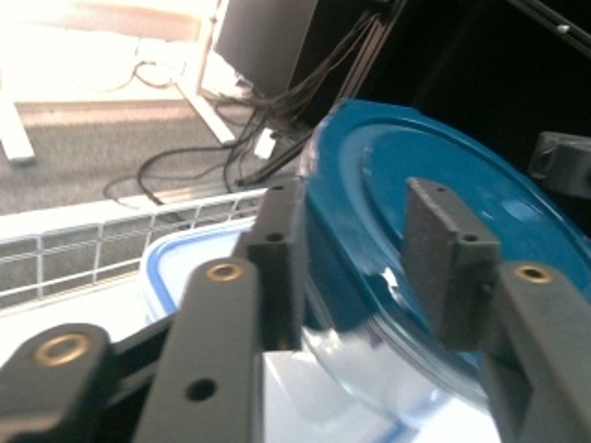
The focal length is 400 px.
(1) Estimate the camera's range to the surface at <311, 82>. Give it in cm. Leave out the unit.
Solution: 185.9
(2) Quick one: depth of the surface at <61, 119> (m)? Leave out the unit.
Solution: 1.505
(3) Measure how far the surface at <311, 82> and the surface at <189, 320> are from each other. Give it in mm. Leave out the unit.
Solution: 1915
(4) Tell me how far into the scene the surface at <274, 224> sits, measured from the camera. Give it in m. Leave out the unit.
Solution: 0.090
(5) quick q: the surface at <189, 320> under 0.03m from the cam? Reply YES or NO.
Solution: NO
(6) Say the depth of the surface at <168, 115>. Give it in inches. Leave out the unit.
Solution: 69.8
